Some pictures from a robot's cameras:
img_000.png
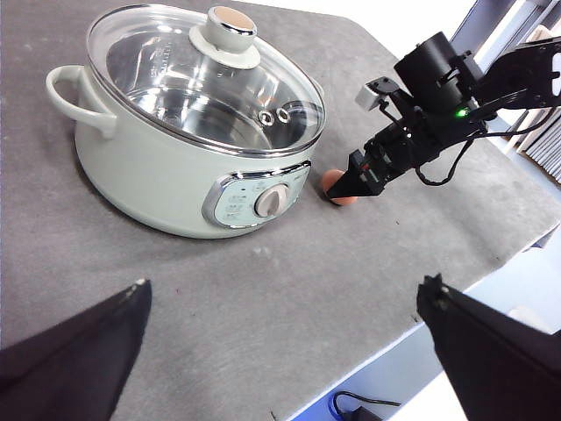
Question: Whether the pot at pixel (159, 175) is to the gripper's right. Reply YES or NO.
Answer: NO

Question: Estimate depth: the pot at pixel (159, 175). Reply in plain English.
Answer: Close to 34.5 centimeters.

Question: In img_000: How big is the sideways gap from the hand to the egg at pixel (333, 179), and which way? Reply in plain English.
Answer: About 6.5 centimeters right.

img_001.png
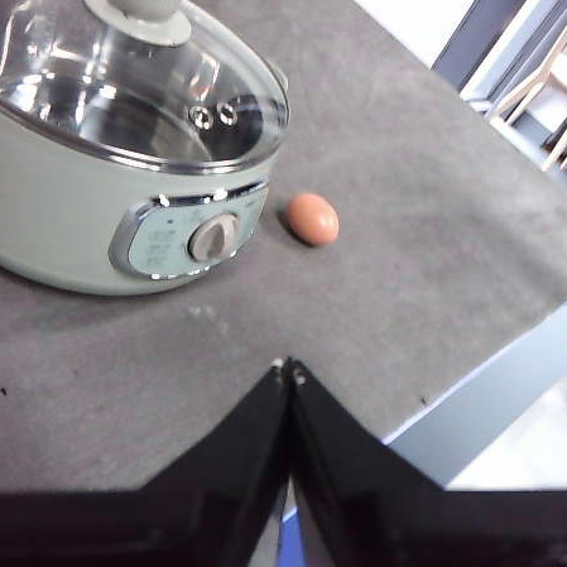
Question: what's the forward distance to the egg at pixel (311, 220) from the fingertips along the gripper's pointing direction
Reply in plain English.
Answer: I'd say 41.3 centimeters.

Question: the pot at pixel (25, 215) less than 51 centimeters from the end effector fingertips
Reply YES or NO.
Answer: YES

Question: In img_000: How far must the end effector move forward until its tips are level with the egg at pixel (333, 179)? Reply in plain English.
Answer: 41.6 centimeters in the pointing direction.

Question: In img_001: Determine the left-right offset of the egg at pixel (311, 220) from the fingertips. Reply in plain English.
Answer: Close to 2.2 centimeters right.

